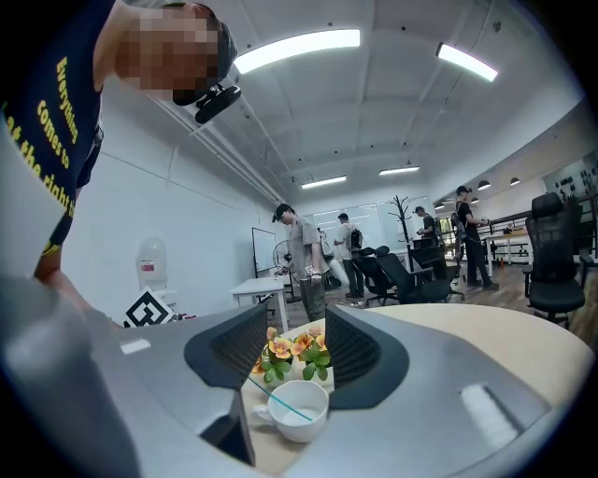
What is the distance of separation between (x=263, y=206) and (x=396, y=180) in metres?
4.488

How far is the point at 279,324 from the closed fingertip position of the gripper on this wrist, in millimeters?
2360

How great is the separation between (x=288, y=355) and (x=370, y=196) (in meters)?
4.974

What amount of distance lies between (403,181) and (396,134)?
174.2 cm

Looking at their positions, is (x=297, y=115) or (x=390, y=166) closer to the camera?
(x=297, y=115)

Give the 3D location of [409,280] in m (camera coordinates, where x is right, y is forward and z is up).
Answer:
(1.426, 1.498, -0.559)

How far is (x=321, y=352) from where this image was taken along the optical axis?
249 millimetres

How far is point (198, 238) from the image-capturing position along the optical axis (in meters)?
1.808

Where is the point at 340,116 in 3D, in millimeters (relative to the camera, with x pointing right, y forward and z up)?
(885, 2372, 2538)

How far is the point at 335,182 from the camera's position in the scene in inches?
181.63

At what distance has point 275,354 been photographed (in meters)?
0.261

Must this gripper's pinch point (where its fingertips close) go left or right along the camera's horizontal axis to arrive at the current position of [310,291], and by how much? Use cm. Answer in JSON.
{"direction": "right", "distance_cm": 13.4}

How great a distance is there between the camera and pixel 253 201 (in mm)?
3581

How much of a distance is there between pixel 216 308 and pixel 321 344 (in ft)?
7.252

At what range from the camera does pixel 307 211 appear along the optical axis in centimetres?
482.9

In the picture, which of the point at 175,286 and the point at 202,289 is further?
the point at 202,289

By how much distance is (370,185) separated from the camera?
430.9 centimetres

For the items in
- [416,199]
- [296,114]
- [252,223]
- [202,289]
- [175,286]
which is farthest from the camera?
[416,199]

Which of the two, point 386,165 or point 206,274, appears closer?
point 206,274

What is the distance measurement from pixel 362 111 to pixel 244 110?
2357 mm

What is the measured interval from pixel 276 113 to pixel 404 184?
4439mm

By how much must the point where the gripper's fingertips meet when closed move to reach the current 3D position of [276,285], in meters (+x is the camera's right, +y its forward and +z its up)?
(-0.243, 1.428, -0.490)

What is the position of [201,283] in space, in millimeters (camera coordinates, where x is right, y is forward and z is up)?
(-1359, 1707, -651)

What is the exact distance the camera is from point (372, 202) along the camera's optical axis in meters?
4.280

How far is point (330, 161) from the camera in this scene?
12.040 ft

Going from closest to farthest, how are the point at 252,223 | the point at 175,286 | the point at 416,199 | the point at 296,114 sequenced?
the point at 175,286 → the point at 296,114 → the point at 252,223 → the point at 416,199

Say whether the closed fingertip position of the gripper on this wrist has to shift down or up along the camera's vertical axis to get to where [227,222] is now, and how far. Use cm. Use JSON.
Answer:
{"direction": "up", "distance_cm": 32.3}
